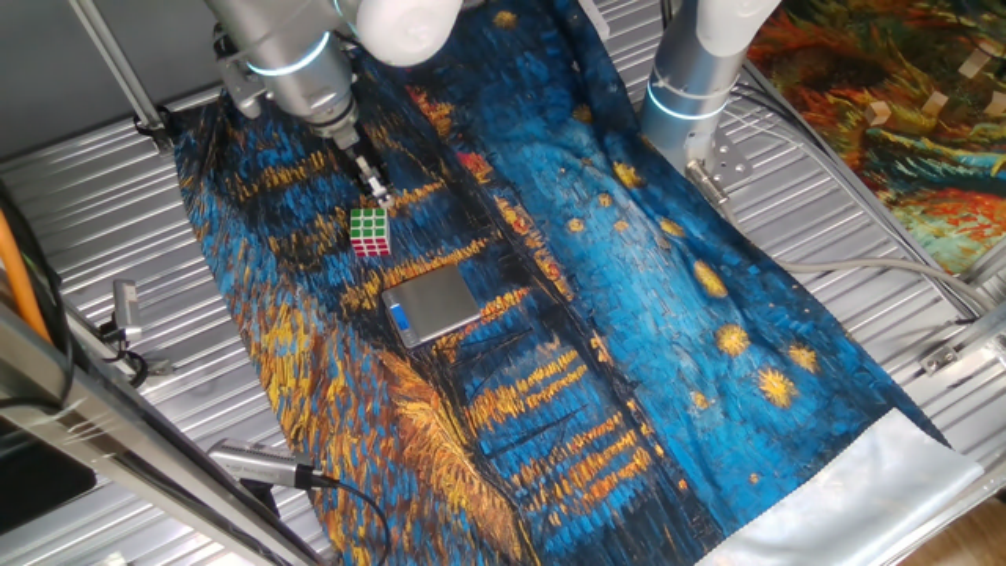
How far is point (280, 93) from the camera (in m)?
0.81
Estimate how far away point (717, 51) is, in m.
0.97
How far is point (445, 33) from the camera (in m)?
0.71
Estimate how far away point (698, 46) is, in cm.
96.9
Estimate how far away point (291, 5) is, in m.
0.72
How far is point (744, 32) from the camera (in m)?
0.95
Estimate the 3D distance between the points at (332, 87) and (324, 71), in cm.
2.4
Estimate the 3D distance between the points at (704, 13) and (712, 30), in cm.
3.2
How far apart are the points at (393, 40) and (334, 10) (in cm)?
9.1
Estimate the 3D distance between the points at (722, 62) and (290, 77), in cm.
57.4
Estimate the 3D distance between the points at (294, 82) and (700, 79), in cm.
55.6
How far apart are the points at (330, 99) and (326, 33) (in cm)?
7.3
